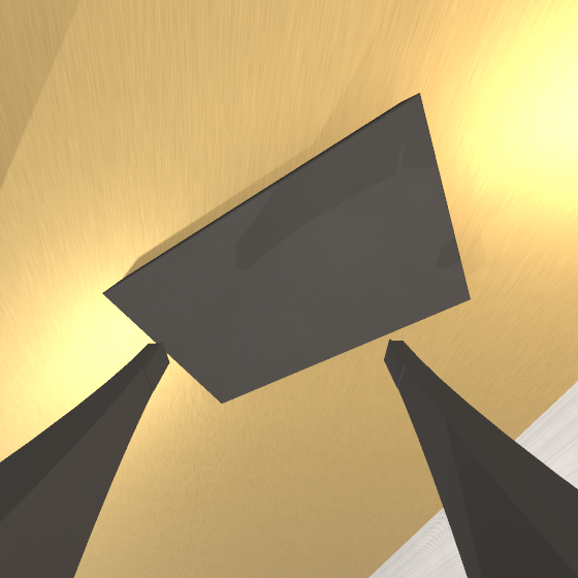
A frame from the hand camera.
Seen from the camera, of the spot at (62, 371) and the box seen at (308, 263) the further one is the spot at (62, 371).
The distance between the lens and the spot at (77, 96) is twelve centimetres.
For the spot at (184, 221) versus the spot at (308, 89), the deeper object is the spot at (184, 221).
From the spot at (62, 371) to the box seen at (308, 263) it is twenty-three centimetres.
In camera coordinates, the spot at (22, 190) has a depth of fourteen centimetres.
